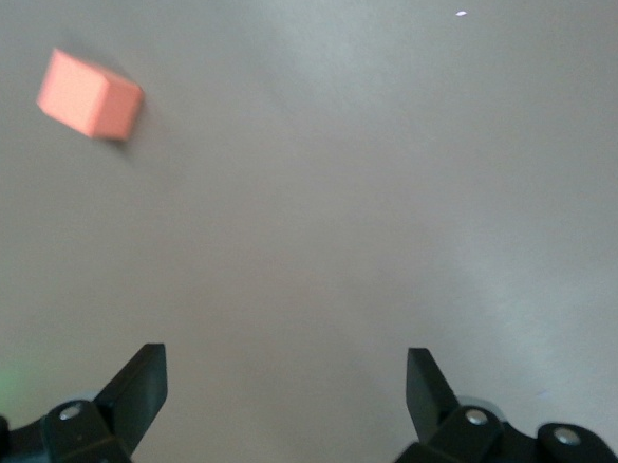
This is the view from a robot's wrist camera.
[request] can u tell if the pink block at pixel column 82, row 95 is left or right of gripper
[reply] Left
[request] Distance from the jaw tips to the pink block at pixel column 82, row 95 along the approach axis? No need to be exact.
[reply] Roughly 10 inches
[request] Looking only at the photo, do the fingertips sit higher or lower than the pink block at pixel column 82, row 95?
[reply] Lower
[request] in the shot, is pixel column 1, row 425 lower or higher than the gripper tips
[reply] Lower
